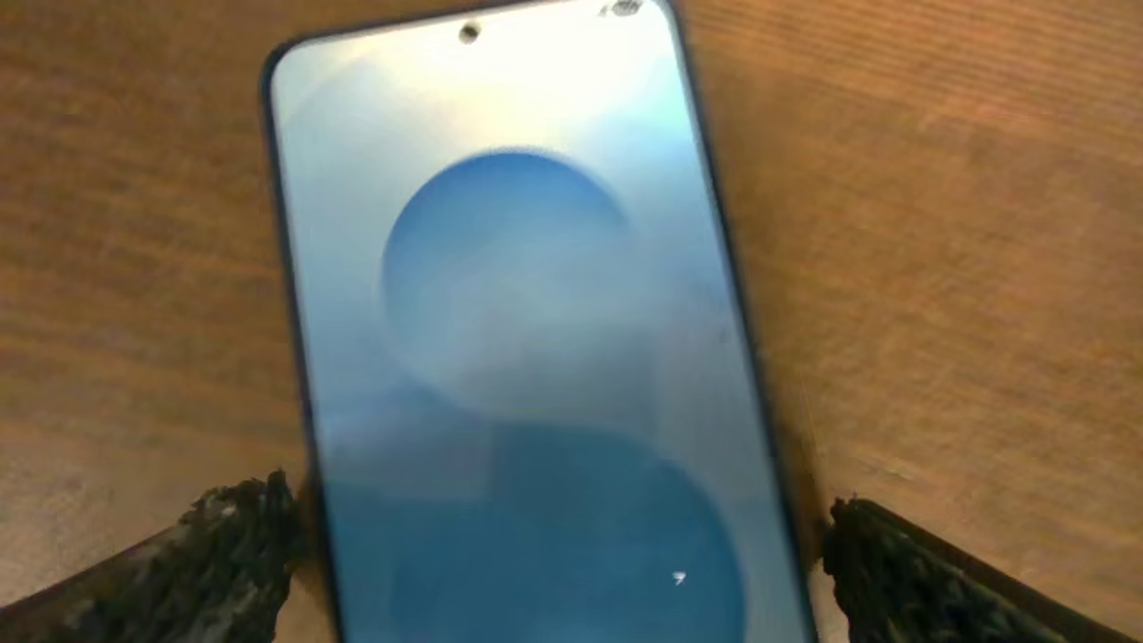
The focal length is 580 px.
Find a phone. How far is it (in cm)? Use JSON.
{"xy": [554, 502], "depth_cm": 9.8}
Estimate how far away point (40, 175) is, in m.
0.109
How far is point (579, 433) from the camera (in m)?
0.099
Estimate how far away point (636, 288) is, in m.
0.100
